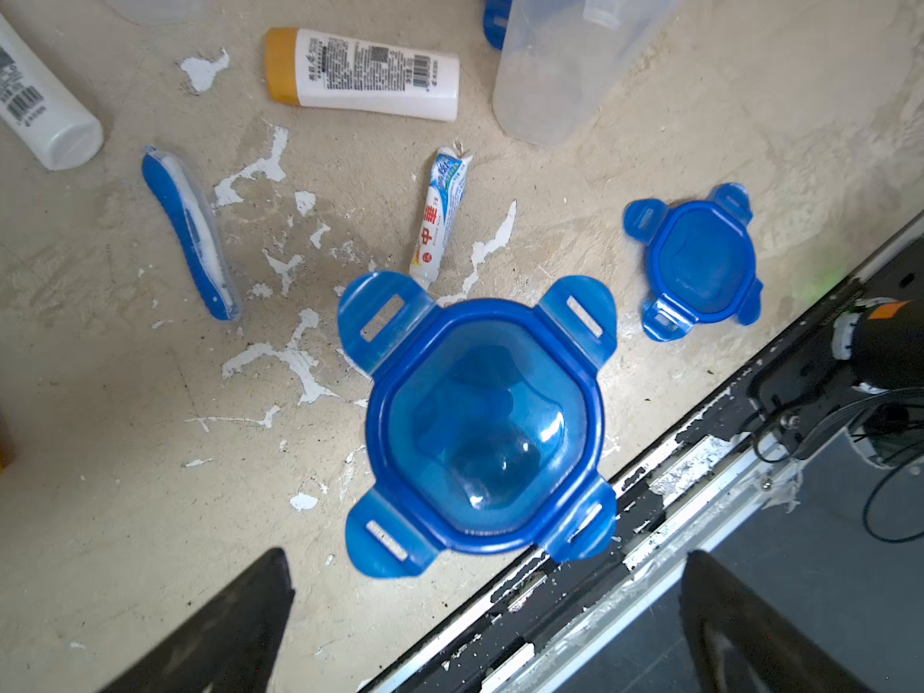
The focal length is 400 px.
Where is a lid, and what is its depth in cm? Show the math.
Location: (707, 286)
Endpoints: (684, 204), (707, 322)
Size in pixels = √((707 − 684)² + (322 − 204)²) = 120 px
Actual size ≈ 8.3 cm
Depth = focal length × actual size ÷ size in pixels = 400 × 8.3 ÷ 120 = 27.7 cm
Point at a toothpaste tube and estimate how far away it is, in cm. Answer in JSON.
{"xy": [447, 175], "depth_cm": 26.7}
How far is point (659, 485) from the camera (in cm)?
30.8
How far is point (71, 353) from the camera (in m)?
0.253
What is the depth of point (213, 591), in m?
0.269
